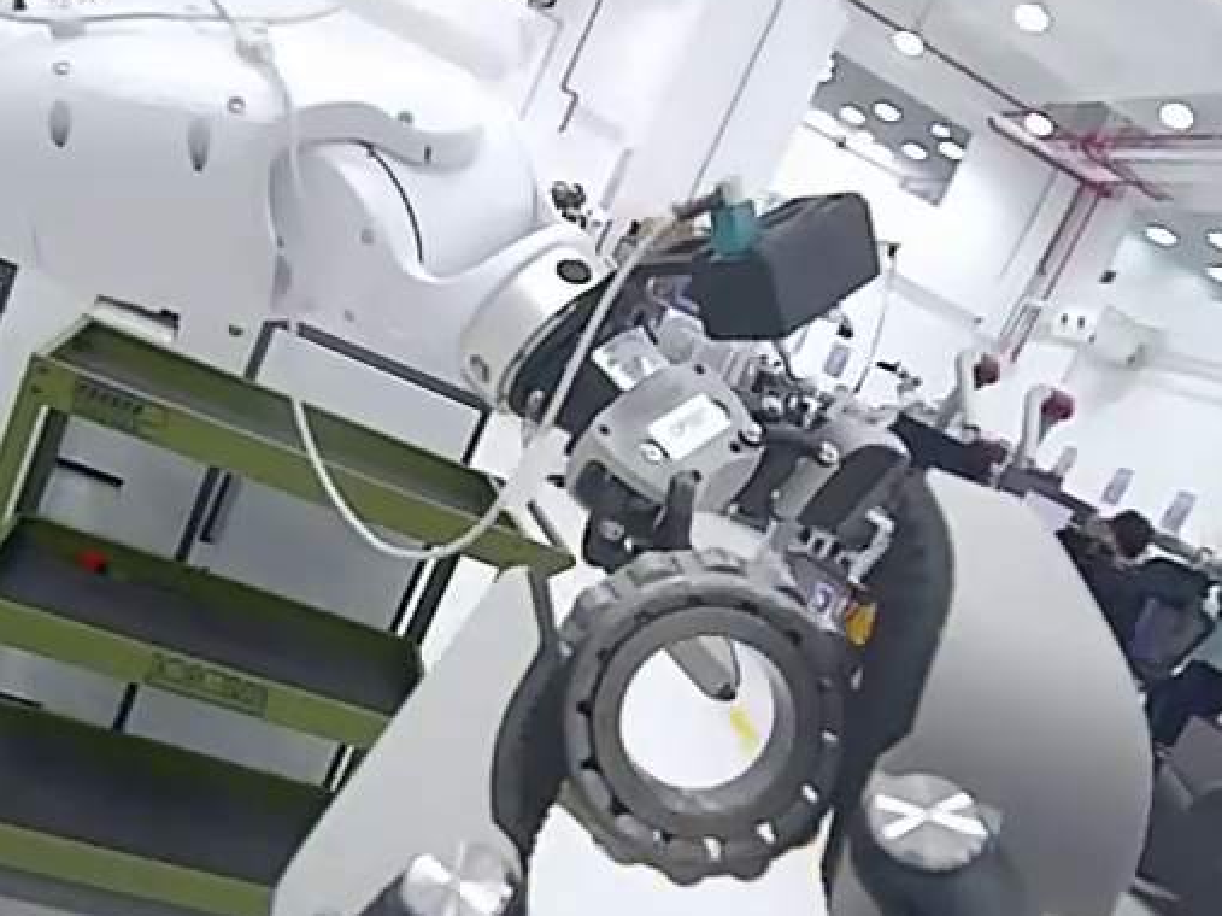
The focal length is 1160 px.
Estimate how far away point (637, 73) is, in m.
6.295
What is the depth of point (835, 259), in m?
0.397
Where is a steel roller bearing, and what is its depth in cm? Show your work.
Position in the image: (729, 830)
Endpoints: (705, 553), (705, 878)
Size in pixels = 878 − 553 = 325 px
True size ≈ 3.4 cm
Depth = focal length × true size / size in pixels = 1160 × 3.4 / 325 = 12.1 cm
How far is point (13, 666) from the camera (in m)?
1.736
